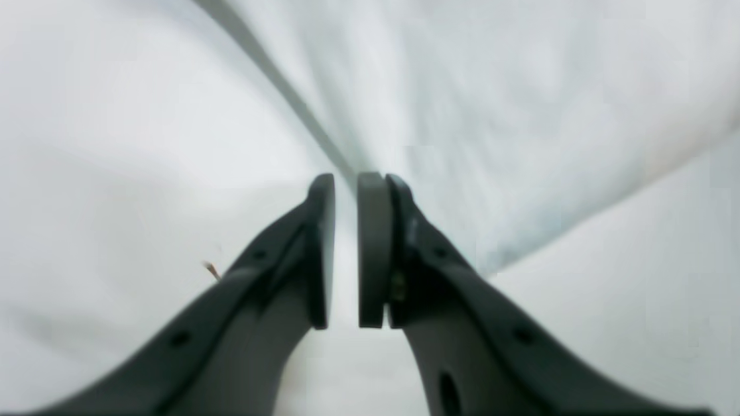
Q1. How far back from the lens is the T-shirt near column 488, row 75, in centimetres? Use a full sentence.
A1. The T-shirt near column 488, row 75 appears at a camera distance of 14.5 cm.

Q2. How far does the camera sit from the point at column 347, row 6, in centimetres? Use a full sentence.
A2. The point at column 347, row 6 is at a depth of 15.0 cm.

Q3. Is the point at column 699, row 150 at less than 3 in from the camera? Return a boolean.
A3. false

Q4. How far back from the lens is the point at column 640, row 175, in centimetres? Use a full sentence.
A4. In camera coordinates, the point at column 640, row 175 has a depth of 14.0 cm.

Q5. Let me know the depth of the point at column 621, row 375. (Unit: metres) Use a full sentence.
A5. In camera coordinates, the point at column 621, row 375 has a depth of 0.145 m.

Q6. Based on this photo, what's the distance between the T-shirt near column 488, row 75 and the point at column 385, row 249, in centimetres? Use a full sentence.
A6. The direct distance between the T-shirt near column 488, row 75 and the point at column 385, row 249 works out to 9.1 cm.

